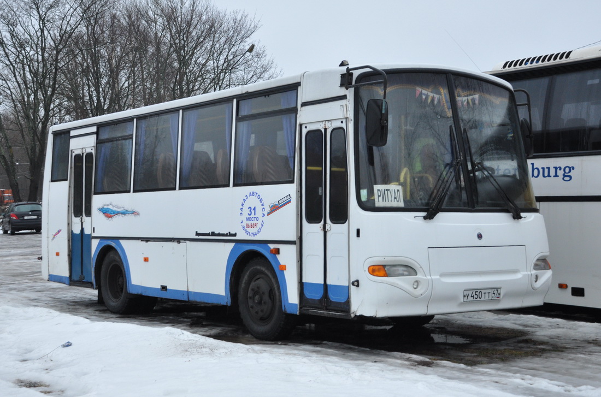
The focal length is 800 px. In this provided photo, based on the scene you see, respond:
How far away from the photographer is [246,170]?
10125mm

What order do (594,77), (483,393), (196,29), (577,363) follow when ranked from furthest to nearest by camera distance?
(196,29)
(594,77)
(577,363)
(483,393)

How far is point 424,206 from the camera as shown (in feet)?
27.2

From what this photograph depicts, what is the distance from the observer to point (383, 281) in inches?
316

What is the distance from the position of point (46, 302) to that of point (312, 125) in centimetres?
757

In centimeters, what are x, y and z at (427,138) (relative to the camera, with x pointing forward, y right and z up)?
(849, 135, 64)

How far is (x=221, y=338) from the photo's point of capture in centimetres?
1002

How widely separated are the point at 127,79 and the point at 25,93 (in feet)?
35.4

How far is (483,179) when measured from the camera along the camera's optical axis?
28.9 ft

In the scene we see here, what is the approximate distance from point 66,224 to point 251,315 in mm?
5657

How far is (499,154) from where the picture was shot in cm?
909

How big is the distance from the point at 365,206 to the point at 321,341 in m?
2.17

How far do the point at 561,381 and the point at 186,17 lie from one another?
118 feet

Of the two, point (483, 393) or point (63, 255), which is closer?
point (483, 393)

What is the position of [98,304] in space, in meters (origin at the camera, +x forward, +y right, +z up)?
(14.55, -3.70, -1.94)

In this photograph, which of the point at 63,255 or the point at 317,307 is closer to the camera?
the point at 317,307

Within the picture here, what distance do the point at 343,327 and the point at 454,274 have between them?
2.99m

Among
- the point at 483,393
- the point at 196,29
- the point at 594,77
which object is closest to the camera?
the point at 483,393

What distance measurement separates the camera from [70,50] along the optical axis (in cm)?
4206

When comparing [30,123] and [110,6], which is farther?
[30,123]

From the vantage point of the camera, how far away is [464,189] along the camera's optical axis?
28.3ft

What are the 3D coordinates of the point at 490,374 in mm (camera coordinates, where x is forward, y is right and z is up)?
(7246, 1726, -1604)

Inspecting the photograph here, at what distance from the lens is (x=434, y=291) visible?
812cm
